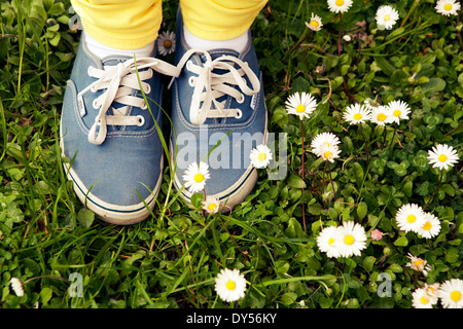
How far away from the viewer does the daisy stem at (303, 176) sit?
~23 in
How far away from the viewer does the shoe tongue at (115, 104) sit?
~23 in
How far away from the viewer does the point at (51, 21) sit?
~26 in
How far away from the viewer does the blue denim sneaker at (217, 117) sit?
~23 in
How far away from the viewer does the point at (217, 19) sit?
~22 in
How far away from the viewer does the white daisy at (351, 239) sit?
~21 in
